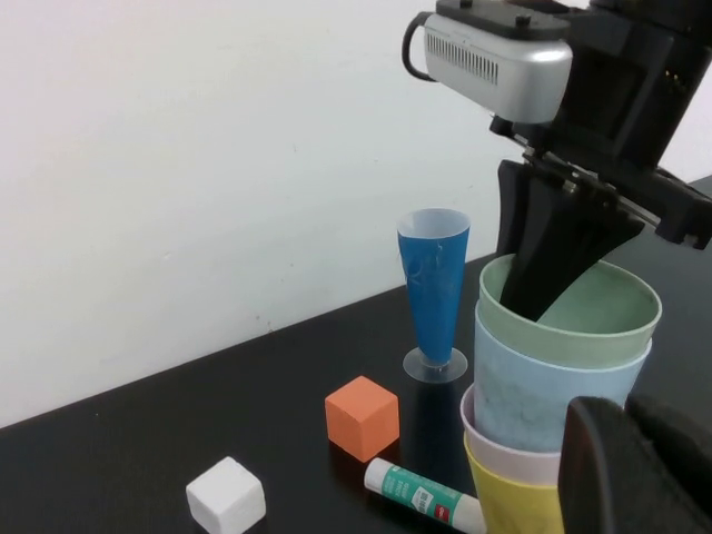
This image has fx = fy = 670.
the orange cube at (362, 417) depth (from camera) (cm):
44.3
the surface at (460, 190) distance from viewpoint (cm):
71.0
distance the glue stick at (423, 492) to the orange cube at (362, 417) (cm):
6.4
